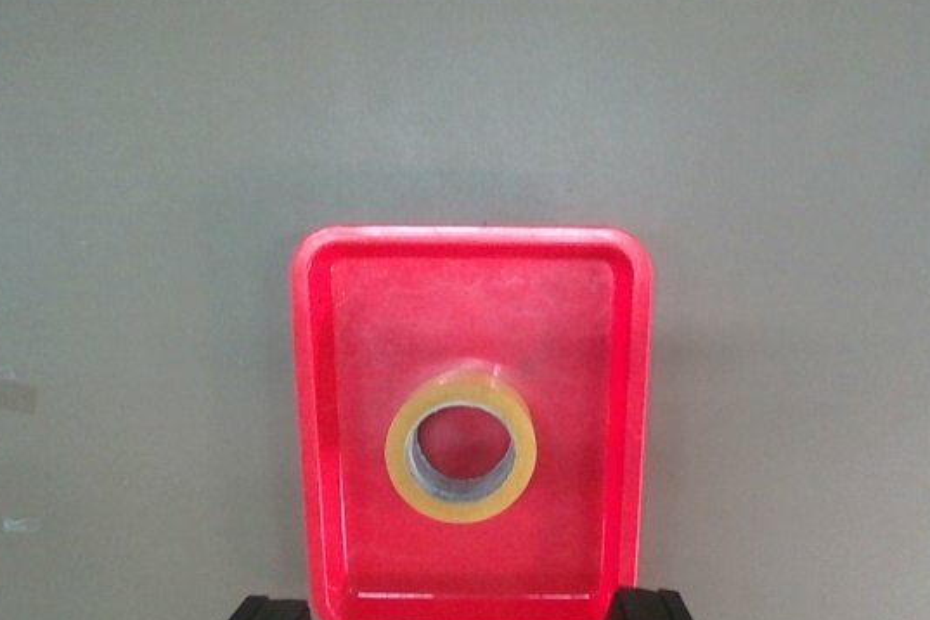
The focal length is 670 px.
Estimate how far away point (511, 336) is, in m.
0.528
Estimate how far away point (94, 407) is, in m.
0.543
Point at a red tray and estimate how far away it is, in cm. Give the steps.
Location: (513, 329)
Edges: (300, 432), (641, 432)
Apparent span = 641 - 300 = 341 px
Real span ≈ 26.4 cm
Distance from the camera = focal length * real span / apparent span = 670 * 26.4 / 341 = 51.9 cm
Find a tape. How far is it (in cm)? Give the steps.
Location: (433, 494)
Edges: (385, 447), (536, 447)
Apparent span = 536 - 385 = 151 px
Real span ≈ 11.4 cm
Distance from the camera = focal length * real span / apparent span = 670 * 11.4 / 151 = 50.6 cm
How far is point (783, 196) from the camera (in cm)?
50.3
